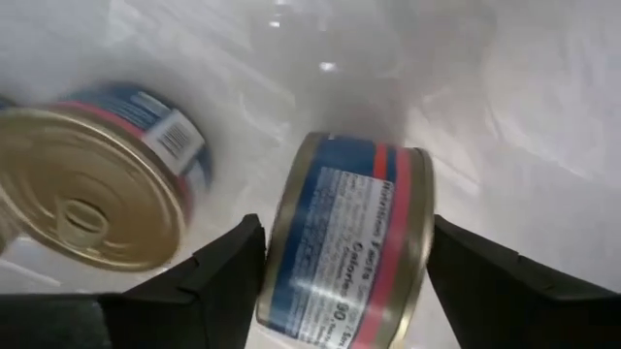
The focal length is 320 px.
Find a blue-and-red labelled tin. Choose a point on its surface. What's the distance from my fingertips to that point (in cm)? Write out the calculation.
Where the fingertips would meet: at (342, 233), depth: about 11.0 cm
Blue-and-red labelled tin: at (350, 241), depth: about 9.1 cm
Forward = object depth - fingertip depth = 9.1 - 11.0 = -1.9 cm
Right of the fingertips: about 0.1 cm
Down from the fingertips: about -0.1 cm
Straight-line distance = sqrt(forward^2 + right^2 + down^2) = sqrt((-1.9)^2 + 0.1^2 + (-0.1)^2) = 1.9 cm
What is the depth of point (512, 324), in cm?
6.3
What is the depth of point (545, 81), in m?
0.132
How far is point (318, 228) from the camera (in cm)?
9.3
